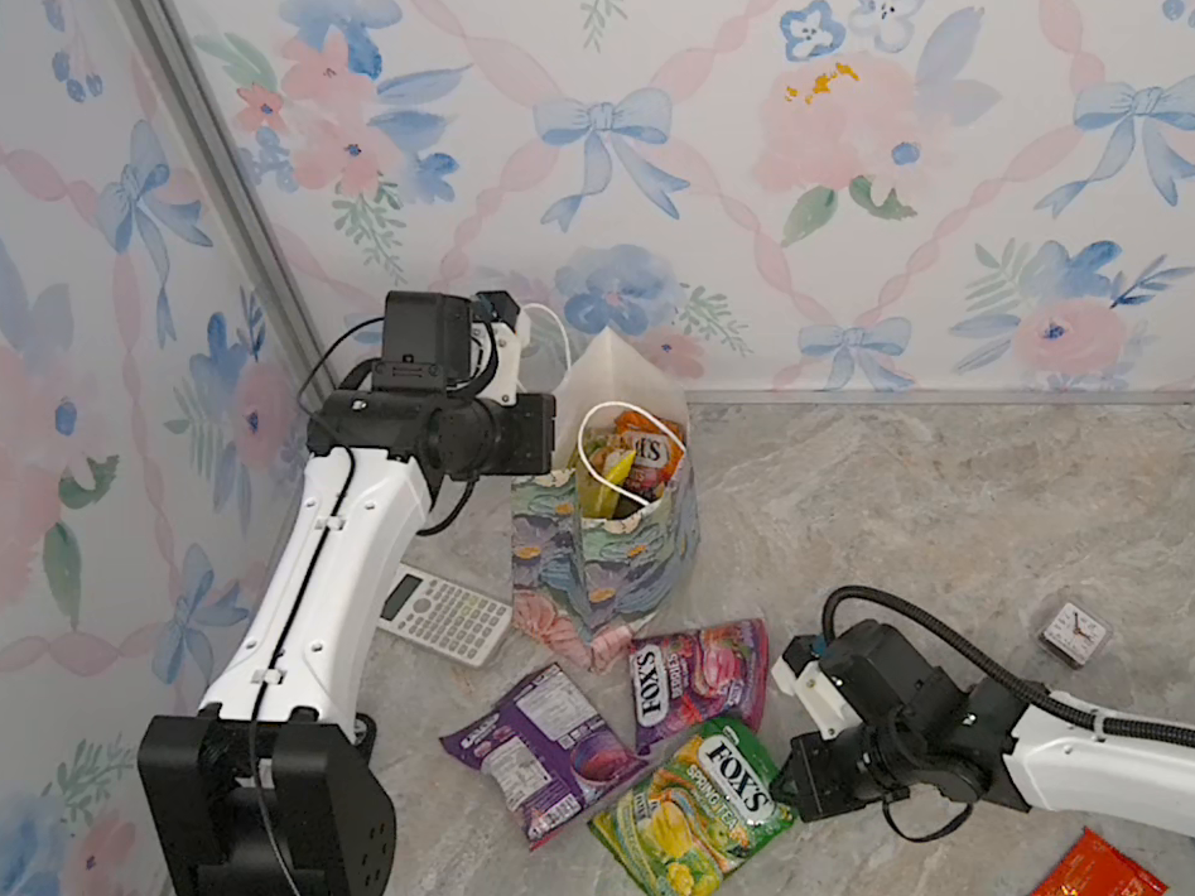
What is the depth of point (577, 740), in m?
0.903
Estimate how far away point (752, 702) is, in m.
0.923
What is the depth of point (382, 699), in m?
0.963
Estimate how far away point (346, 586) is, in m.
0.505
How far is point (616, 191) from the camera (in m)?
1.043
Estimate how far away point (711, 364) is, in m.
1.236
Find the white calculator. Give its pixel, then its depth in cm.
(463, 624), 100.1 cm
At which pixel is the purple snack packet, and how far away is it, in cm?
(547, 748), 89.1 cm
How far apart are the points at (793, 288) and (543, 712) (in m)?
0.578
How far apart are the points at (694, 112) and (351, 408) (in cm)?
55.3
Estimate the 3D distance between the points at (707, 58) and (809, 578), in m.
0.552
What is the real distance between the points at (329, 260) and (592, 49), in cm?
41.1
